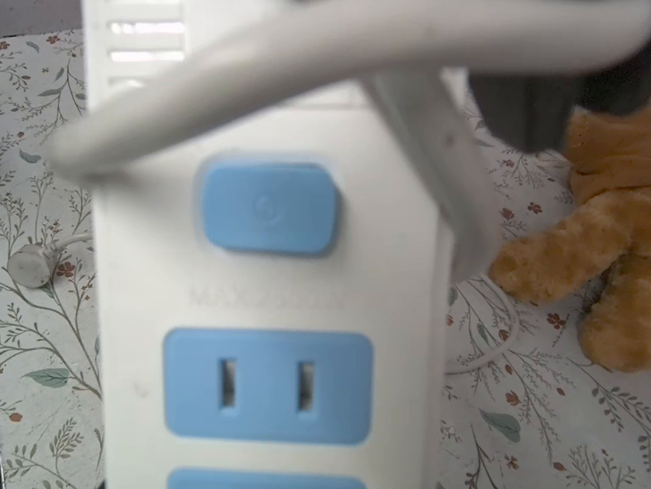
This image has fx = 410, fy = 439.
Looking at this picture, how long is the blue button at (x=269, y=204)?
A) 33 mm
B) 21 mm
B
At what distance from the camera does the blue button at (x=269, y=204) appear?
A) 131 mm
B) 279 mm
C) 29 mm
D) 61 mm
D
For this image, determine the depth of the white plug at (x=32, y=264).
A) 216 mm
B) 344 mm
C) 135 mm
B
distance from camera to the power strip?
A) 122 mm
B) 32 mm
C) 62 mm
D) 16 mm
C
